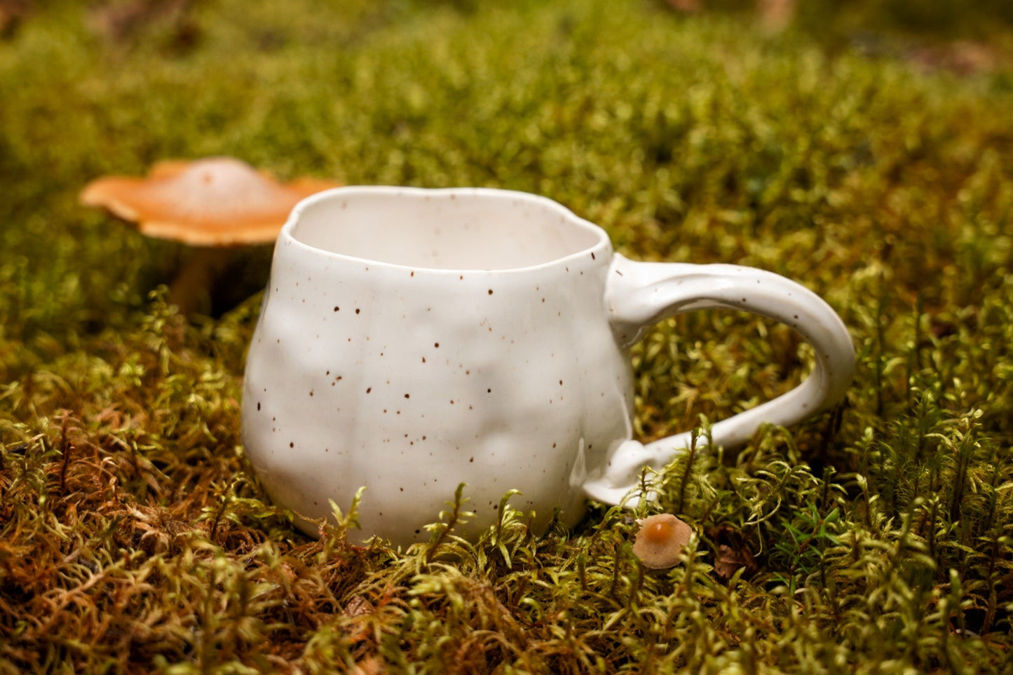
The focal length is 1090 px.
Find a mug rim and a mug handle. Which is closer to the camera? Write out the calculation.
Mug rim: pixel (445, 192), depth ≈ 30.2 cm
Mug handle: pixel (725, 292), depth ≈ 24.6 cm
Depths: 24.6 < 30.2
Closer: mug handle
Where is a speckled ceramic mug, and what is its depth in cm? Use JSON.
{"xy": [476, 359], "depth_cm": 24.0}
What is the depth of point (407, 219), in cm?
30.4
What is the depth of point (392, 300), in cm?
23.9
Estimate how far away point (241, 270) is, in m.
0.42
